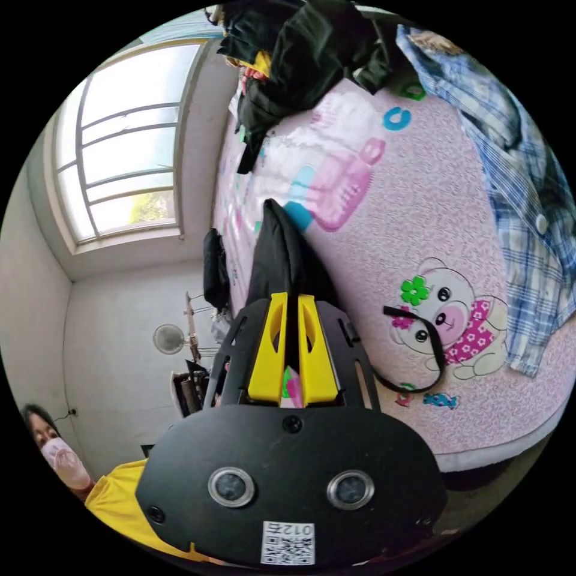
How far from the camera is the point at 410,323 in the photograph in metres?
0.163

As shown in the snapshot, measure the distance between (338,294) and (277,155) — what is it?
414 mm

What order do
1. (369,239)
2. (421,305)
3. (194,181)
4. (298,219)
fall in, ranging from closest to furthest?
1. (421,305)
2. (369,239)
3. (298,219)
4. (194,181)

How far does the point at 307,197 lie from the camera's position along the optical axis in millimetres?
299

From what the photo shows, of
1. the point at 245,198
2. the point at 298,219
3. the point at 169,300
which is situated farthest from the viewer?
the point at 169,300

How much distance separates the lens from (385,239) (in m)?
0.181

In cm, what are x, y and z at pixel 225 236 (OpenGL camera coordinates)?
(-44.3, 39.9, -109.7)

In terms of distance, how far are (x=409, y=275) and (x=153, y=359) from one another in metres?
2.394

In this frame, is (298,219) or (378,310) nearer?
(378,310)

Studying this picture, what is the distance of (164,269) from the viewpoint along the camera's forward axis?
218.1 cm

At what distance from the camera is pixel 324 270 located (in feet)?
0.936

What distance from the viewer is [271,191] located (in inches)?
16.89

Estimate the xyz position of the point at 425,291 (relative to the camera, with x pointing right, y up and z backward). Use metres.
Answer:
(0.147, 0.002, -0.145)

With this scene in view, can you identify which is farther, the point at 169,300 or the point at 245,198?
the point at 169,300

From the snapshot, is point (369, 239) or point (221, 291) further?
point (221, 291)

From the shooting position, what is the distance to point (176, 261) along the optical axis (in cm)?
230.9

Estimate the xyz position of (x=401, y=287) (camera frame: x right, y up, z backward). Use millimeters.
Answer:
(132, 7, -172)

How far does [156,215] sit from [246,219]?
2.161 m

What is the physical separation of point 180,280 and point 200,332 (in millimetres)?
930

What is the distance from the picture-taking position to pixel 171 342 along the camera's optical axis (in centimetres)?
108.1

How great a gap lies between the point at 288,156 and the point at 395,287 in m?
0.383

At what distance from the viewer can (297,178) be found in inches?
12.44

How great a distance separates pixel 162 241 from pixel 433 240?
107.59 inches
